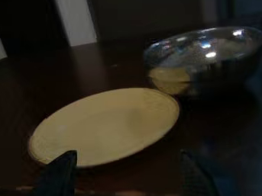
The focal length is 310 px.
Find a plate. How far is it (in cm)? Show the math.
Location: (107, 127)
Edges: (28, 149), (179, 106)
Size in pixels = sqrt((179 - 28)^2 + (149 - 106)^2) = 157 px
Physical size: about 20.1 cm
Distance = focal length * physical size / size in pixels = 310 * 20.1 / 157 = 39.7 cm
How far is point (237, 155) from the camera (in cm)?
30.4
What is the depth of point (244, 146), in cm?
31.5
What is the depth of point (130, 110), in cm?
43.3
